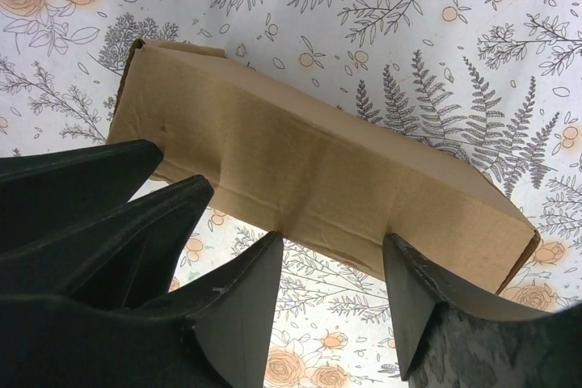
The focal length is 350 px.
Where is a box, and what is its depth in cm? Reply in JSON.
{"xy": [322, 178], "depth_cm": 14.5}
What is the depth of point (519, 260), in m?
0.150
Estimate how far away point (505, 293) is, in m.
0.256
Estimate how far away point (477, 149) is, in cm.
22.5
